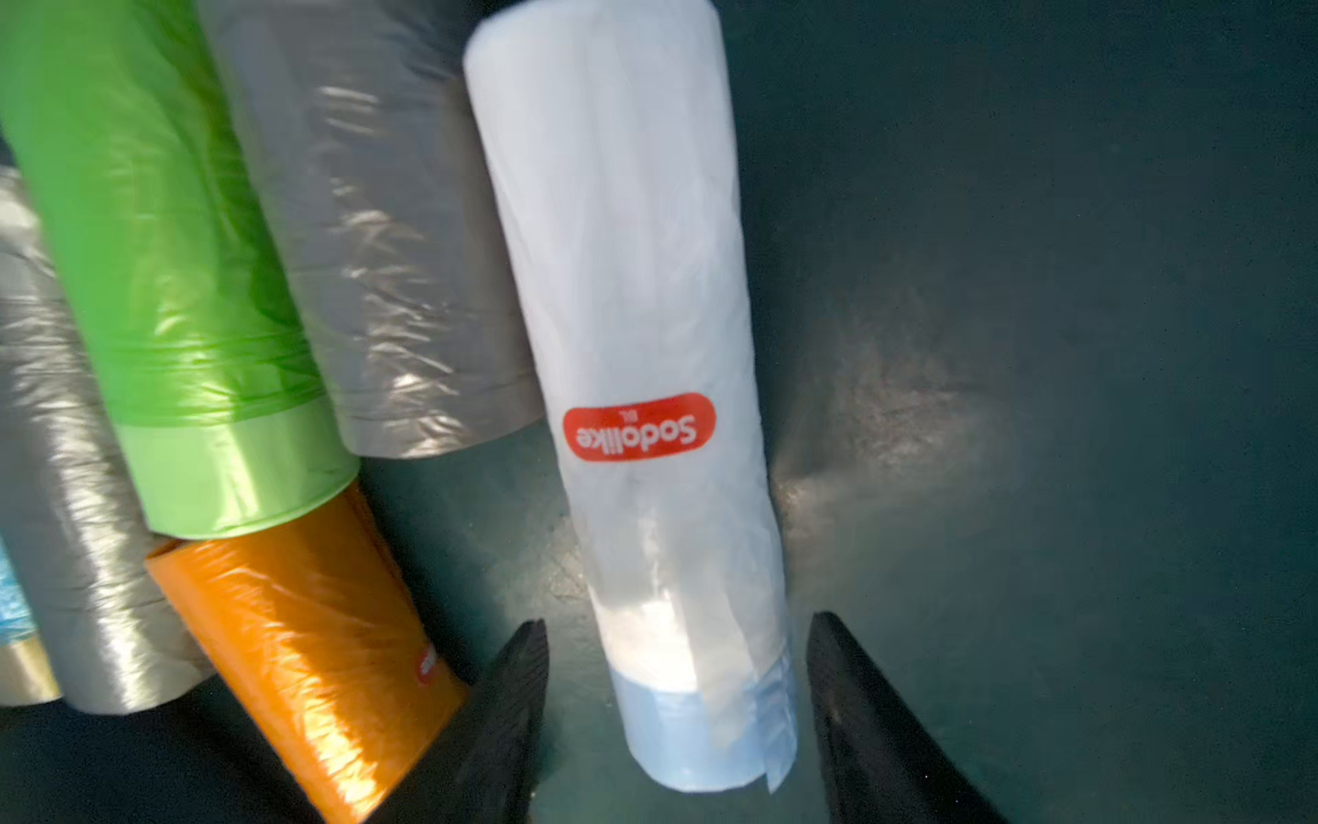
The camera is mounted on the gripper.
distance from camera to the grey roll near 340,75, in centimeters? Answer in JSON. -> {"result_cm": 7.3}
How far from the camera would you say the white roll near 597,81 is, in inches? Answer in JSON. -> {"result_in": 2.6}
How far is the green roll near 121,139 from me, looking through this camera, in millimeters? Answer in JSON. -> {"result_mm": 85}
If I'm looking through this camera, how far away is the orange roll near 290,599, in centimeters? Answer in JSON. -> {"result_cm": 12.5}
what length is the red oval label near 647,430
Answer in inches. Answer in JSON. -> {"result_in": 1.0}
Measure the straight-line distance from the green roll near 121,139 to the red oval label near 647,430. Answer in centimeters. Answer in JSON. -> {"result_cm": 10.9}
